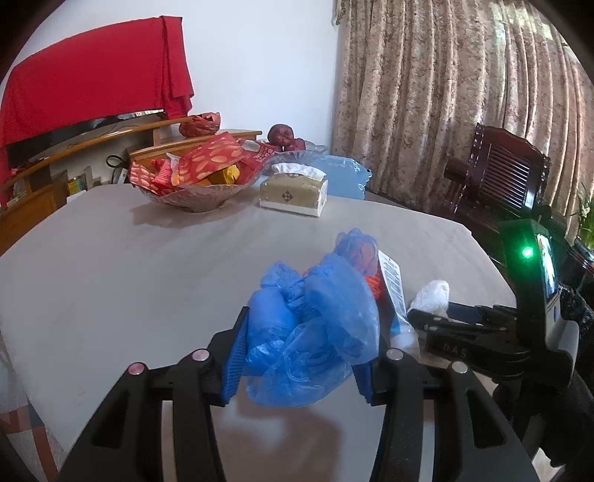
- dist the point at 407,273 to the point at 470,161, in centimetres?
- Estimated: 162.8 cm.
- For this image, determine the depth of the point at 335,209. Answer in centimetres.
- Its depth is about 45.1 cm.
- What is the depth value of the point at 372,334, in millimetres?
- It's about 74 mm away.
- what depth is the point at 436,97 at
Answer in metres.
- Around 1.343 m.
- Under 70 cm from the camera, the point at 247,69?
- no
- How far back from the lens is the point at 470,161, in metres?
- Its depth is about 1.222 m.
